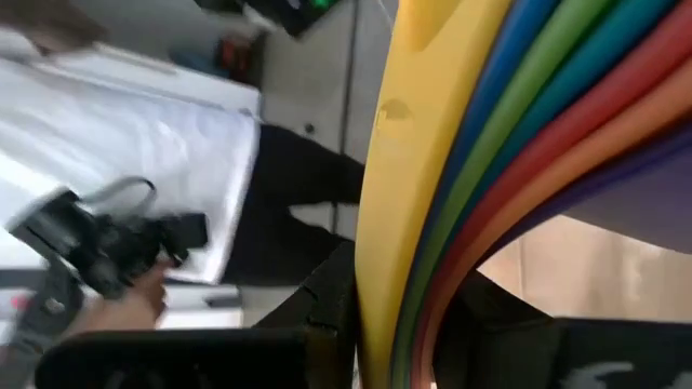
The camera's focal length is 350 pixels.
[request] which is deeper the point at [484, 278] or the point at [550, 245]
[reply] The point at [550, 245]
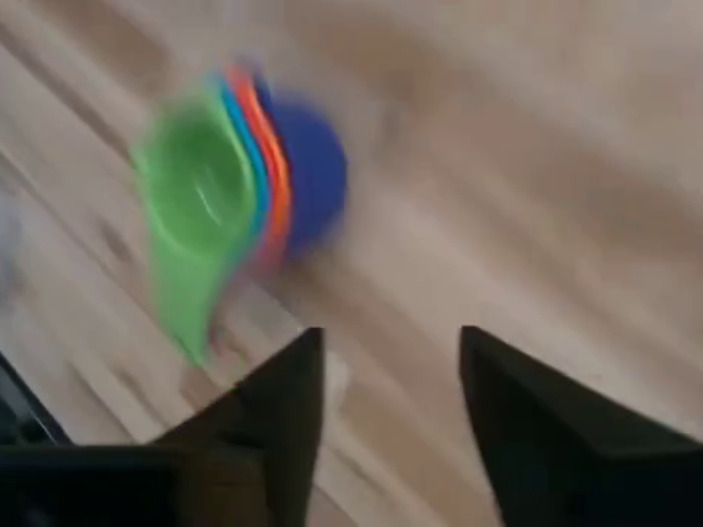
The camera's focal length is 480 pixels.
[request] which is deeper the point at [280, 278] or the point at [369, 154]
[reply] The point at [280, 278]
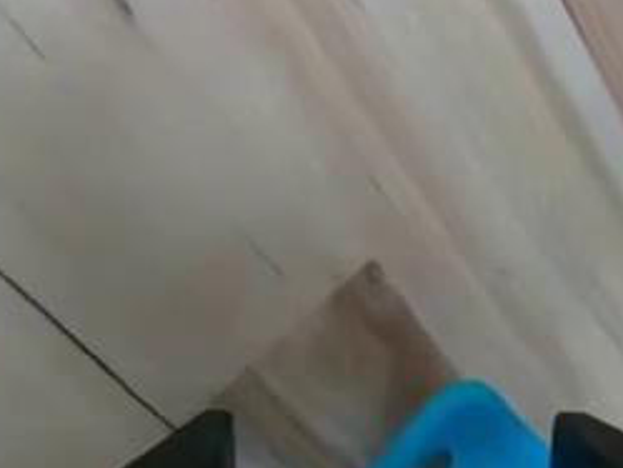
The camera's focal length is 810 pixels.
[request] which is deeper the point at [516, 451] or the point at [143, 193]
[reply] The point at [516, 451]
